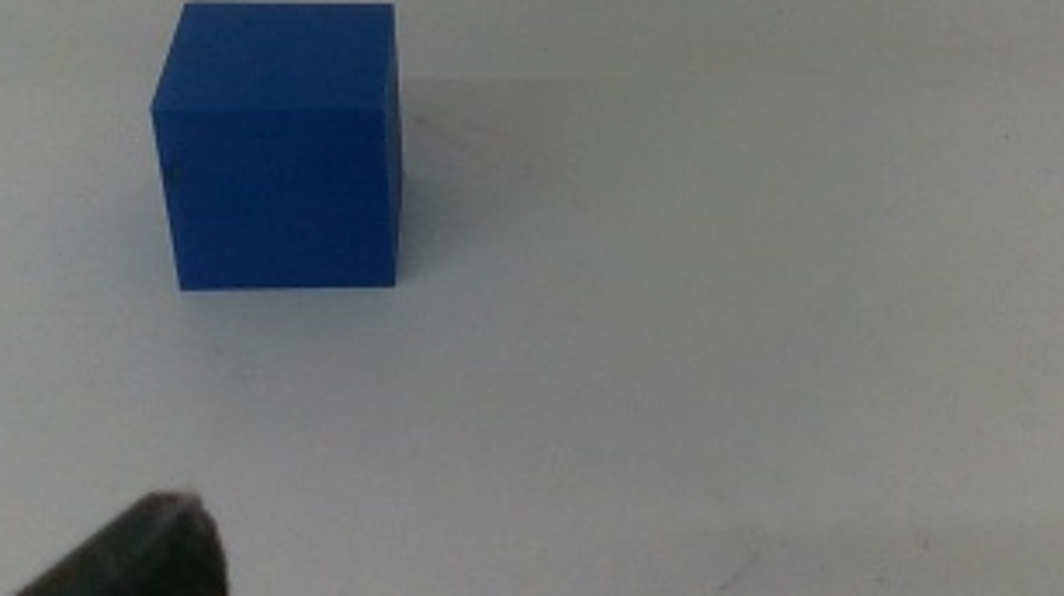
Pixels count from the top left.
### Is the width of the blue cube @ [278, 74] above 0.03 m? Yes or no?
Yes

